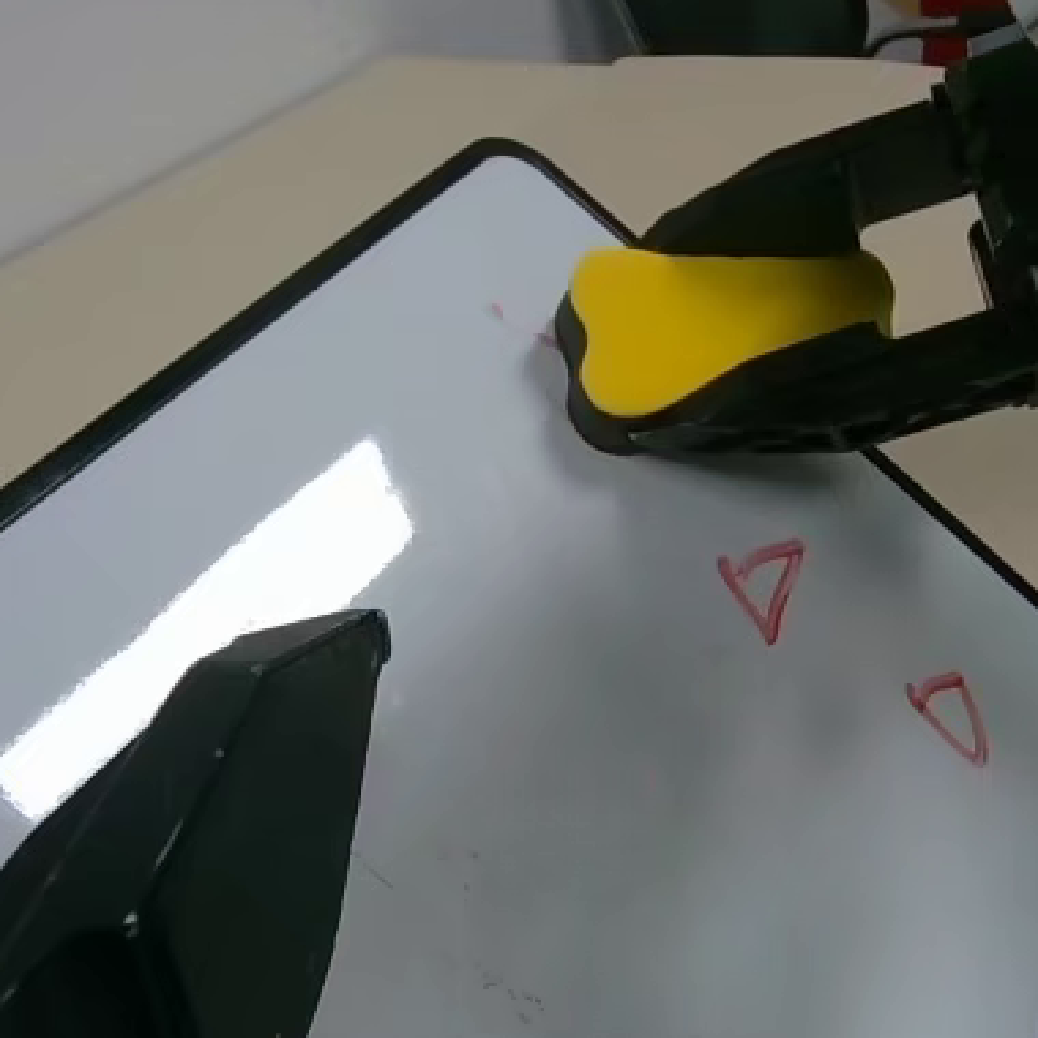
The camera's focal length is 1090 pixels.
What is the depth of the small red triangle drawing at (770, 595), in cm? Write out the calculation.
True span ≈ 1.7 cm
Edge pixels: (759, 550), (780, 632)
Span in pixels = √((780 − 759)² + (632 − 550)²) = 85 px
Distance = focal length × true span / span in pixels = 1090 × 1.7 / 85 = 21.8 cm
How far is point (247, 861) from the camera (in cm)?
7.0
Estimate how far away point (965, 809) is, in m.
0.208
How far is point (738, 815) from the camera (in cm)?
18.4
